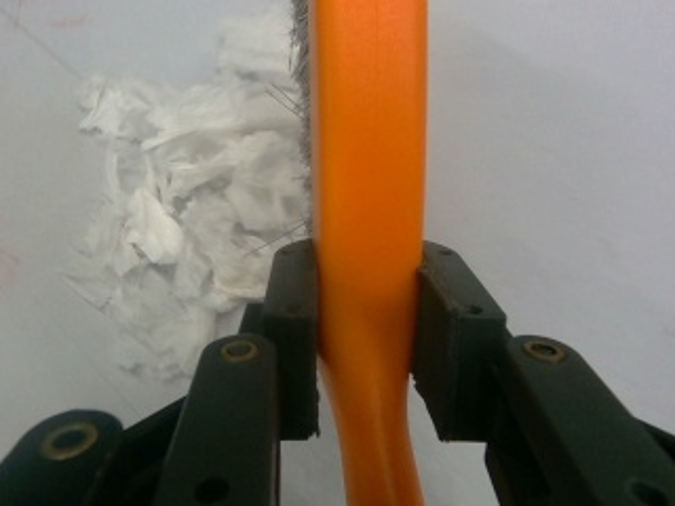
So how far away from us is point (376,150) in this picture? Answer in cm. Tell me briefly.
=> The distance between the lens and point (376,150) is 8.9cm.
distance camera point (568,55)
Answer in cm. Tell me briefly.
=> The estimated depth of point (568,55) from the camera is 22.4cm.
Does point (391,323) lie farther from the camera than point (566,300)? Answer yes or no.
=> no
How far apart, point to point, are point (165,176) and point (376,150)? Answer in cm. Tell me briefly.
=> The 3D distance between point (165,176) and point (376,150) comes to 16.1cm.
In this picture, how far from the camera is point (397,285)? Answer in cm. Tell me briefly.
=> The camera is separated from point (397,285) by 9.3cm.
